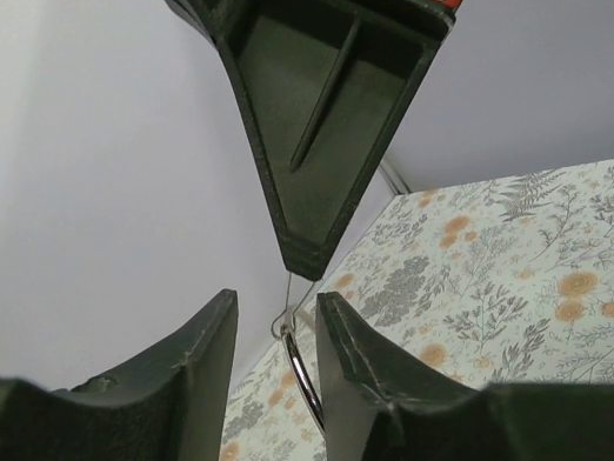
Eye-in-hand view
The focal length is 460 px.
Operator: Between the point at (468, 166) and the point at (54, 107), which is nearer the lens?
Robot: Out of the point at (54, 107) and the point at (468, 166), closest to the camera is the point at (54, 107).
Operator: Between the point at (396, 393) and the point at (448, 172), which is nearer the lens?
Robot: Out of the point at (448, 172) and the point at (396, 393), closest to the camera is the point at (396, 393).
Operator: Between the point at (607, 28) and the point at (191, 351), which is nearer the lens?
Robot: Out of the point at (191, 351) and the point at (607, 28), closest to the camera is the point at (191, 351).
Operator: How far is the point at (165, 64) from where the picture was taken, in m? Round it.
Robot: The distance from the camera to the point at (165, 64) is 0.77 metres.
Operator: In three-dimensional space, how far apart are the point at (448, 172) and the point at (54, 107), in m? Round it.
Robot: The segment joining the point at (448, 172) and the point at (54, 107) has a length of 0.71 metres.
